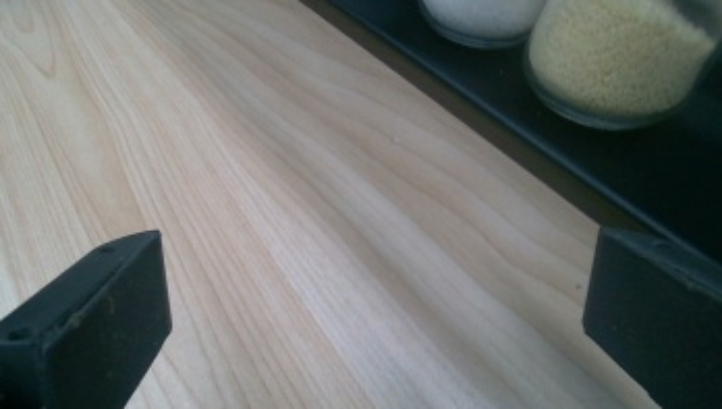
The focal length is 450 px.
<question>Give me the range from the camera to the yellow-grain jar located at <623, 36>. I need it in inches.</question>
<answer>I'd say 5.7 inches.</answer>
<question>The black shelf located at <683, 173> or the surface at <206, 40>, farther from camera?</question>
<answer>Looks like the surface at <206, 40>.</answer>
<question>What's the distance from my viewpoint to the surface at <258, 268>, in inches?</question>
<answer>Depth: 5.7 inches.</answer>
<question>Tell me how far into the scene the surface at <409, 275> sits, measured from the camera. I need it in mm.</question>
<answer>That's 147 millimetres.</answer>
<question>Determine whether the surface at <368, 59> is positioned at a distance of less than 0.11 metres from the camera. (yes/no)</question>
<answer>no</answer>
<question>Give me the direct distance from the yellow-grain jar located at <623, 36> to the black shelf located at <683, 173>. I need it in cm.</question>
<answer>Approximately 5.6 centimetres.</answer>
